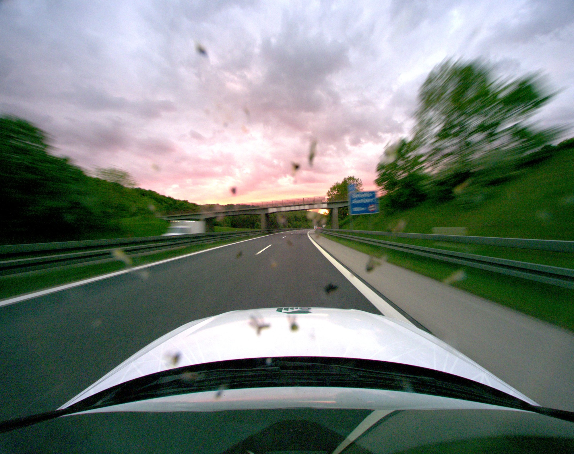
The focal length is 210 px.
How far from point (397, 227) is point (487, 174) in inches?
265

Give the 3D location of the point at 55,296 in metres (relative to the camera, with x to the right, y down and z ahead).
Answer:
(-5.37, 1.59, 4.89)

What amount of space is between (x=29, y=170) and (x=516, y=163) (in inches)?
1544

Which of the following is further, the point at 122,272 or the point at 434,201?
the point at 434,201

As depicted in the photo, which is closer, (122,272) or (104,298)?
(104,298)

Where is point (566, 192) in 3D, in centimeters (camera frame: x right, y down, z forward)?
(1099, -132, 857)

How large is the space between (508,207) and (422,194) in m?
13.7

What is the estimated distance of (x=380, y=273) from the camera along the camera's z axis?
684 cm

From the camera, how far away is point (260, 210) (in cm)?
4708

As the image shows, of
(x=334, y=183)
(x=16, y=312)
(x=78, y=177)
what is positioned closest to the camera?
(x=16, y=312)

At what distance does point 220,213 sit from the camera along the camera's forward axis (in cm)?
4850

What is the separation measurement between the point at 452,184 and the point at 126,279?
21.6 metres

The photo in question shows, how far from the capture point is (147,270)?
311 inches

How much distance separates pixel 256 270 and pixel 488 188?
1642 centimetres

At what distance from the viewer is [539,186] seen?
10.7 metres

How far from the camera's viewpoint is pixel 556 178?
10144 millimetres

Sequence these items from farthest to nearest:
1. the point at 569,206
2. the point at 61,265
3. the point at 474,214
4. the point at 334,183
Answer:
the point at 334,183 > the point at 474,214 > the point at 569,206 > the point at 61,265

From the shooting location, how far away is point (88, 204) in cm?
2404

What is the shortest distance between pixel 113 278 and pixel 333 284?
6.66 metres

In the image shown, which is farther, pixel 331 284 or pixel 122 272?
pixel 122 272

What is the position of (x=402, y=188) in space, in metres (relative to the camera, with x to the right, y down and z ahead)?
(13.80, -4.54, 26.59)

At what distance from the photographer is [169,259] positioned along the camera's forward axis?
1050cm

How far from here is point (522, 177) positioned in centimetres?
1302
